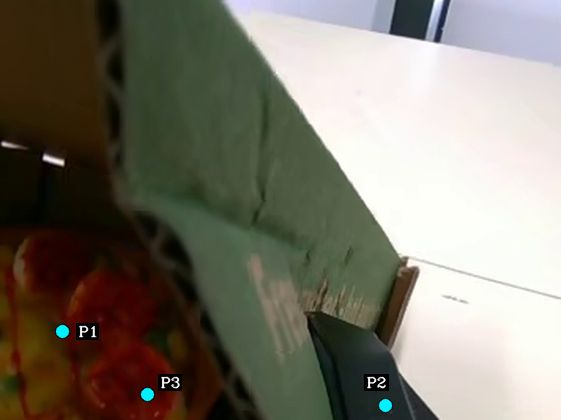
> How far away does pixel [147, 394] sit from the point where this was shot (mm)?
181 mm
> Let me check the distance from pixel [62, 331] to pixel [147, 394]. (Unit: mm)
44 mm
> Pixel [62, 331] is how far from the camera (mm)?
204 mm
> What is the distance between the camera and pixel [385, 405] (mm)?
67 mm
